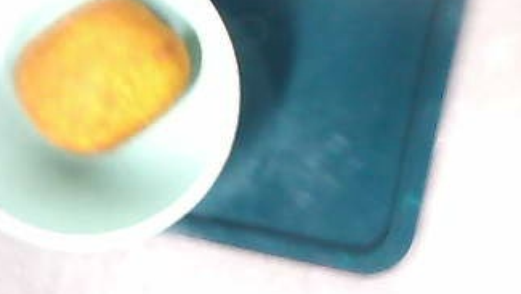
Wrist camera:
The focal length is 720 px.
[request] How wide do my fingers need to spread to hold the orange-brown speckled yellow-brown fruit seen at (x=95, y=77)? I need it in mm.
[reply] ~69 mm.
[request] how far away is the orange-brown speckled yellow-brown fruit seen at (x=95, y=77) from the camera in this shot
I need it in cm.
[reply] ~29.4 cm.
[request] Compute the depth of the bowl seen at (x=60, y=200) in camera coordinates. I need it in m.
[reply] ~0.304 m.
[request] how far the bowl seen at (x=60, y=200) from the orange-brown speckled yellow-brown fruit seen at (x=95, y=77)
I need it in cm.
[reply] ~5.4 cm.
